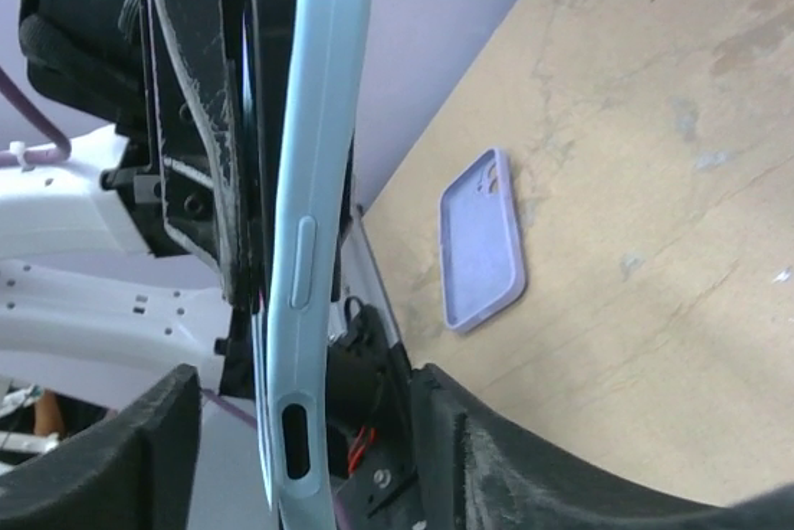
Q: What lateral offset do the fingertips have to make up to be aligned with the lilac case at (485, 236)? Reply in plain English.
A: Measured sideways from the fingers, the position of the lilac case at (485, 236) is 13.6 cm to the right.
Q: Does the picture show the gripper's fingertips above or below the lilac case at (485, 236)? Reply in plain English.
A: The gripper's fingertips appear below the lilac case at (485, 236) in the picture.
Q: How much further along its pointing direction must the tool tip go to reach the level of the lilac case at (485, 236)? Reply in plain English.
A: Counting only the direction the gripper points, the lilac case at (485, 236) is ahead of the jaw tips by 27.0 cm.
